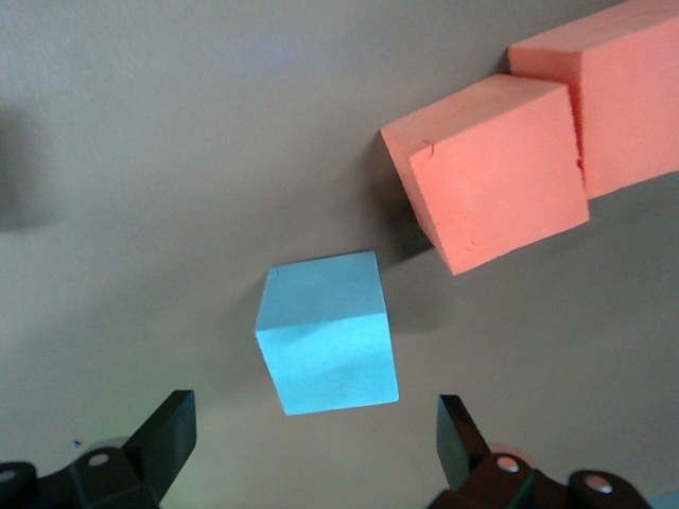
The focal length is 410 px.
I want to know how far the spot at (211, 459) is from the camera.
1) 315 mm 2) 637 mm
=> 1
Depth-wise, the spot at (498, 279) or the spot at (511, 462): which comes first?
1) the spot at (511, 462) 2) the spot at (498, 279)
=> 1
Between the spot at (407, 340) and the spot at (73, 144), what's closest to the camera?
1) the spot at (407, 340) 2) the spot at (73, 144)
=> 2
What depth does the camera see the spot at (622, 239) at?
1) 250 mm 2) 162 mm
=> 1
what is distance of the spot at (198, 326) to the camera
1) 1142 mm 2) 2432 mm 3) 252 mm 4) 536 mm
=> 3
